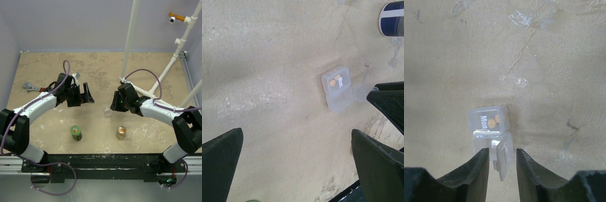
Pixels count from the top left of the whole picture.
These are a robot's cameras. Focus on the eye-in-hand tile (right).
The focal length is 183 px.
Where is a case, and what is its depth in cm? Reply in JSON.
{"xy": [478, 126], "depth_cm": 18.6}
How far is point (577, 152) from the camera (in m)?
0.17
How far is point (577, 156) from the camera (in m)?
0.17
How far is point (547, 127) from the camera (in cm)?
18.3
